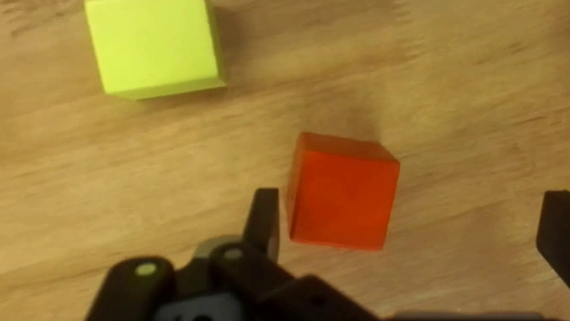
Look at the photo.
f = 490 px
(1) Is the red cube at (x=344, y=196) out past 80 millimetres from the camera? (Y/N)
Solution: Y.
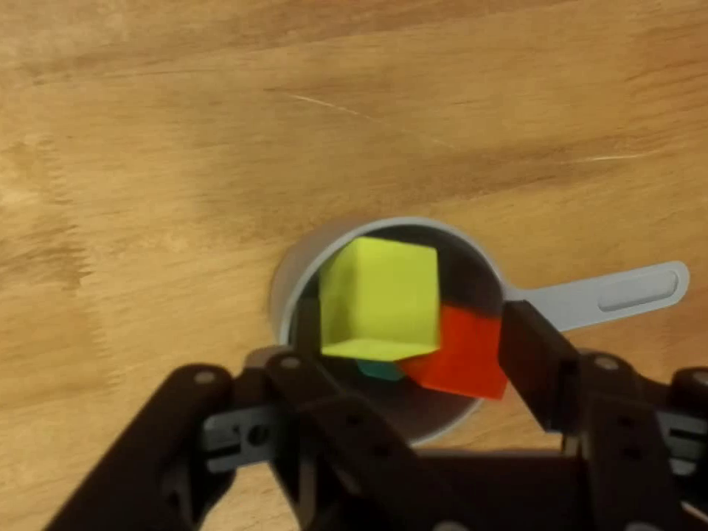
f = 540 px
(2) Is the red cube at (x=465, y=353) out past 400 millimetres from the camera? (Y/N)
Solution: N.
